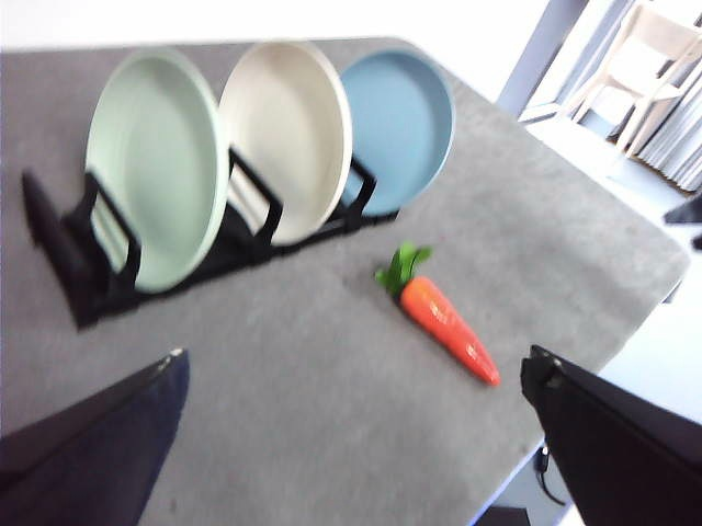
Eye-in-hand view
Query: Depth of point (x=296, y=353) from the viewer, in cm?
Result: approx. 47.8 cm
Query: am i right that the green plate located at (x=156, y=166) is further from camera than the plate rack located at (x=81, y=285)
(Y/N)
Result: Y
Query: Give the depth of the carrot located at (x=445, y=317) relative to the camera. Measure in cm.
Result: approx. 53.8 cm
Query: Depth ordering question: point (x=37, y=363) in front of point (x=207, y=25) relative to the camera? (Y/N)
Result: Y
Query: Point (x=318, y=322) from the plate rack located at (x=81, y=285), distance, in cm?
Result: approx. 21.7 cm
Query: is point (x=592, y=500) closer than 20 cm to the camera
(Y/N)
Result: Y
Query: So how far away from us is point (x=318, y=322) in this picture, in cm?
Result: approx. 51.3 cm
